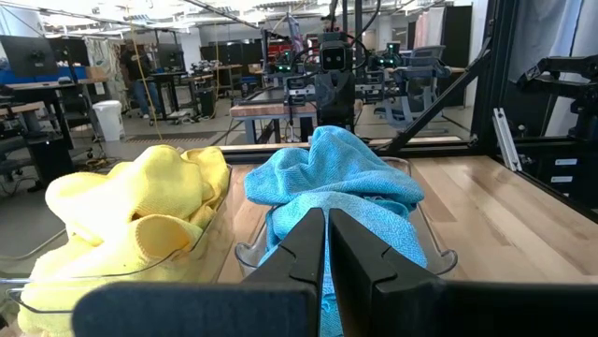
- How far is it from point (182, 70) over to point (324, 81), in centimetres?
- approx 469.2 centimetres
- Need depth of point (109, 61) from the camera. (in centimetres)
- Around 423.3 centimetres.
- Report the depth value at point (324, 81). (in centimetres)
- I'd estimate 54.8 centimetres.
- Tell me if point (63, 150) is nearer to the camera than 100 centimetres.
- No
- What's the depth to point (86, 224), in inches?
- Depth: 10.9 inches.
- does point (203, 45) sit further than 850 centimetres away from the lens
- No
